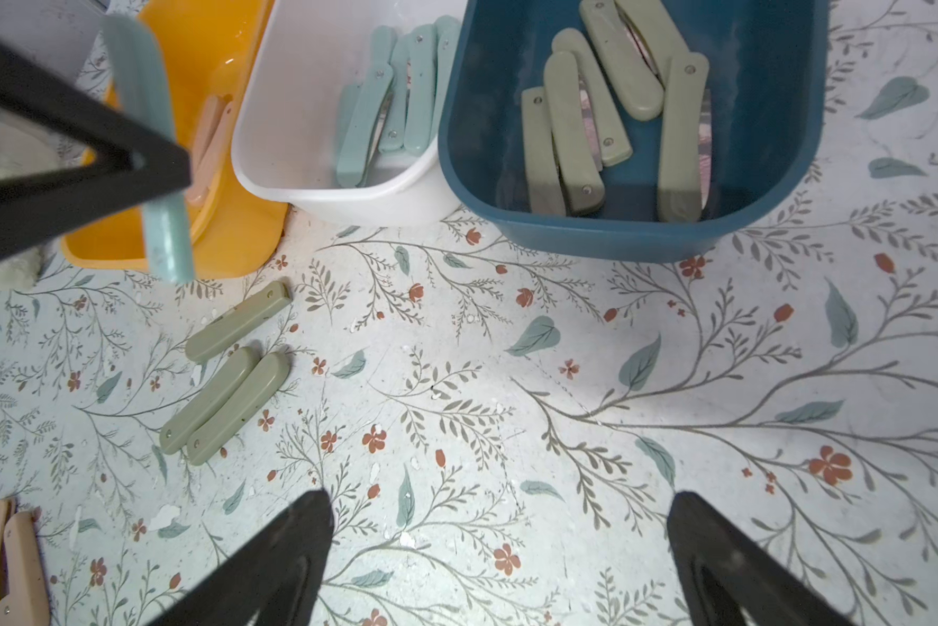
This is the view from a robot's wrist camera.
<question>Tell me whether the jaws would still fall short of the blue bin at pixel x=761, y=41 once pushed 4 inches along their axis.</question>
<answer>Yes.</answer>
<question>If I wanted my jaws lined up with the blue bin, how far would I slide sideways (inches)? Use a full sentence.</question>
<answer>The side offset from the fingertips to the blue bin works out to 5.7 inches right.</answer>
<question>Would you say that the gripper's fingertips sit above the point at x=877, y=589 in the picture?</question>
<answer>Yes.</answer>
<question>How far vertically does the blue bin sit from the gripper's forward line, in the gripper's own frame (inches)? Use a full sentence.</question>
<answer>In the gripper's frame, the blue bin sits relative to its pointing line, up or down, at 5.0 inches up.</answer>
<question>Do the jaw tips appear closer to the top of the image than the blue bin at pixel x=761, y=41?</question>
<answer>No.</answer>
